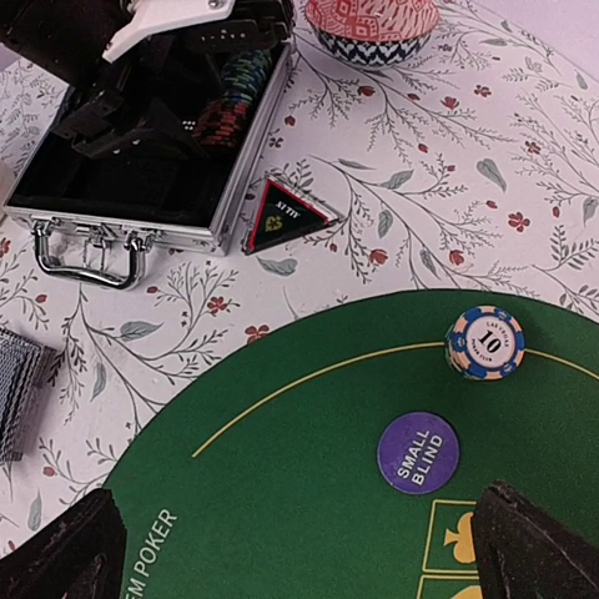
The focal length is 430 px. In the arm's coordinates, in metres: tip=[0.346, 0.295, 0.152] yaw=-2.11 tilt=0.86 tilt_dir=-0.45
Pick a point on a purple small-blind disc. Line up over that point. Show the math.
Purple small-blind disc: pixel (419, 446)
Spot straight below the gripper: (323, 490)
Gap right in the picture ≈ 0.054 m
Gap up in the picture ≈ 0.022 m
Picture right, in the arm's axes = (cos(yaw), sin(yaw)) = (cos(-2.11), sin(-2.11)) = (-0.513, -0.858)
Picture up, in the arm's axes = (-sin(yaw), cos(yaw)) = (0.858, -0.513)
Move = gap right × picture right + gap up × picture up = 0.054 × (-0.513, -0.858) + 0.022 × (0.858, -0.513) = (-0.009, -0.058) m
Goal = tip + move = (0.346, 0.295) + (-0.009, -0.058) = (0.337, 0.237) m
Length of the move = √((-0.009)² + (-0.058)²) = 0.059 m
Lined up before the move (within 0.02 m)? 0.059 ≥ 0.02, so no
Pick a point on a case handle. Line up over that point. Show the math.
Case handle: pixel (136, 246)
Spot straight below the gripper: (323, 490)
Gap right in the picture ≈ -0.116 m
Gap up in the picture ≈ 0.152 m
Picture right, in the arm's axes = (cos(yaw), sin(yaw)) = (cos(-2.11), sin(-2.11)) = (-0.513, -0.858)
Picture up, in the arm's axes = (-sin(yaw), cos(yaw)) = (0.858, -0.513)
Move = gap right × picture right + gap up × picture up = -0.116 × (-0.513, -0.858) + 0.152 × (0.858, -0.513) = (0.190, 0.022) m
Goal = tip + move = (0.346, 0.295) + (0.190, 0.022) = (0.536, 0.317) m
Length of the move = √(0.190² + 0.022²) = 0.191 m
Lined up before the move (within 0.02 m)? 0.191 ≥ 0.02, so no
